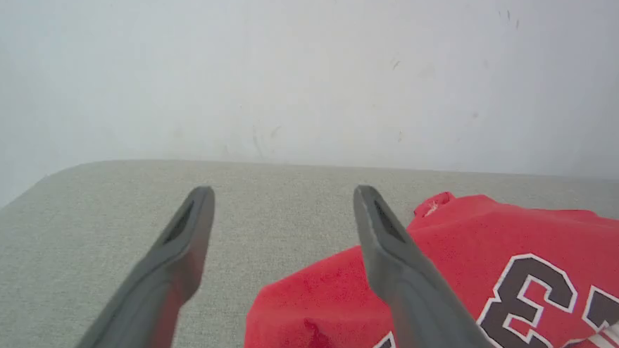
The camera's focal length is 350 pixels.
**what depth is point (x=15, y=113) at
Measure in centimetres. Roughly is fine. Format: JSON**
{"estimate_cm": 63}

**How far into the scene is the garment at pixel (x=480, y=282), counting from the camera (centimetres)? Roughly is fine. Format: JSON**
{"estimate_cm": 25}

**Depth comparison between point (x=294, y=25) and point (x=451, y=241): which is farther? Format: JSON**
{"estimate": "point (x=294, y=25)"}

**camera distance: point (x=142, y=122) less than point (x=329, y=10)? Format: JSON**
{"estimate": false}

